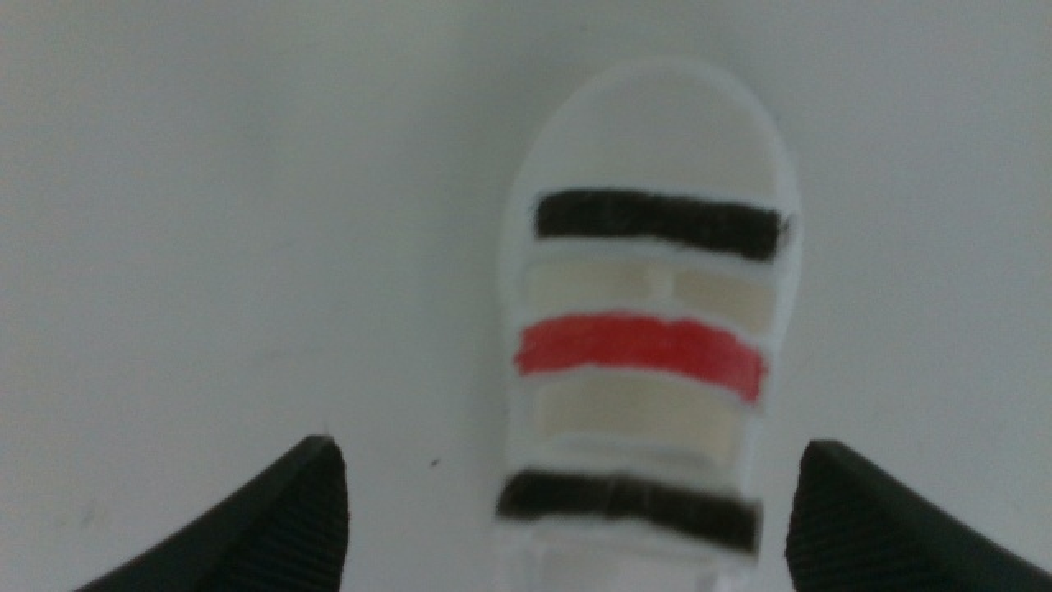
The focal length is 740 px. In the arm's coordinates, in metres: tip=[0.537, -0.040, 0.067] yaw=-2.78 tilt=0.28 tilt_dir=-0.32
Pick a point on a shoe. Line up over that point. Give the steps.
Shoe: pixel (646, 344)
Where the gripper would land: (567, 492)
Offset right in the picture ≈ 0.012 m
Offset up in the picture ≈ 0.022 m
Picture right, in the arm's axes = (cos(yaw), sin(yaw)) = (cos(-2.78), sin(-2.78)) = (-0.935, -0.354)
Picture up, in the arm's axes = (-sin(yaw), cos(yaw)) = (0.354, -0.935)
Move = offset right × picture right + offset up × picture up = 0.012 × (-0.935, -0.354) + 0.022 × (0.354, -0.935) = (-0.003, -0.025) m
New position = tip + move = (0.537, -0.040) + (-0.003, -0.025) = (0.534, -0.065) m
Distance to move = √((-0.003)² + (-0.025)²) = 0.025 m
Already lined up (within 0.02 m)? 0.025 ≥ 0.02, so no
